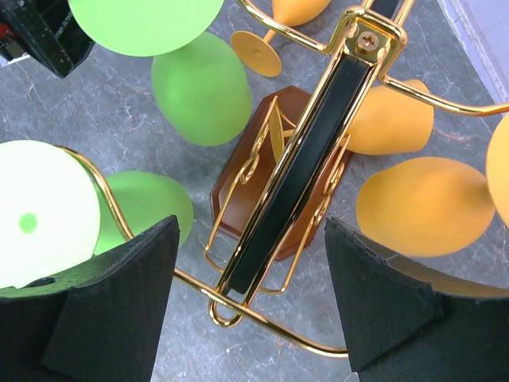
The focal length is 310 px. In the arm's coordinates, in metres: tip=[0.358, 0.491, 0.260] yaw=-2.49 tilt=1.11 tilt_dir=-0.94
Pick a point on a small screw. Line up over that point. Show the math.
Small screw: pixel (368, 41)
Where the gripper would land: (250, 227)
Gap right in the image ≈ 0.041 m
Gap up in the image ≈ 0.063 m
Image right, in the arm's axes = (cos(yaw), sin(yaw)) = (cos(-2.49), sin(-2.49)) = (-0.795, -0.606)
Image up, in the arm's axes = (-sin(yaw), cos(yaw)) = (0.606, -0.795)
Move = gap right × image right + gap up × image up = 0.041 × (-0.795, -0.606) + 0.063 × (0.606, -0.795) = (0.006, -0.075) m
Target = tip + move = (0.358, 0.491) + (0.006, -0.075) = (0.364, 0.416) m
Length of the move = √(0.006² + (-0.075)²) = 0.075 m
Lined up before moving (within 0.02 m)? 0.075 ≥ 0.02, so no
